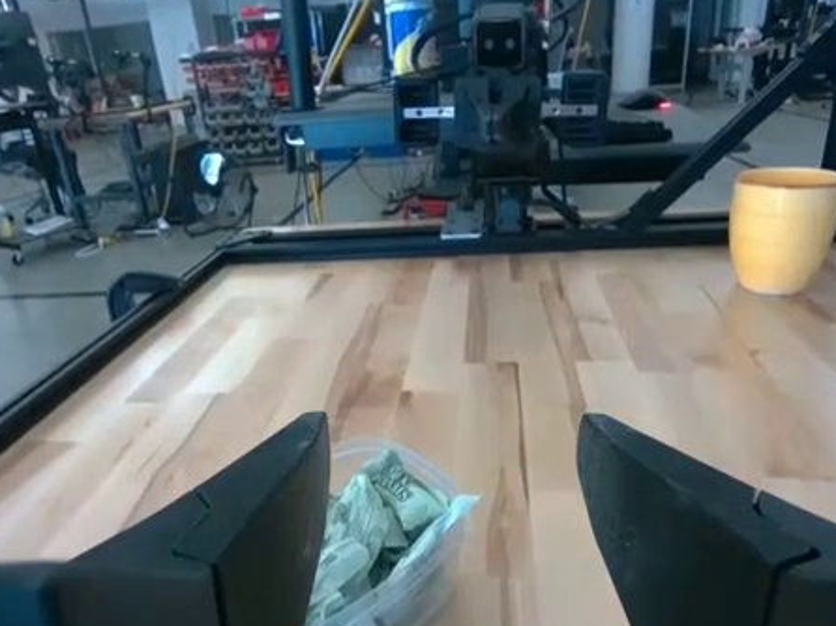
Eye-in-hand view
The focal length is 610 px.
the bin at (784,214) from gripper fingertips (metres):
0.433
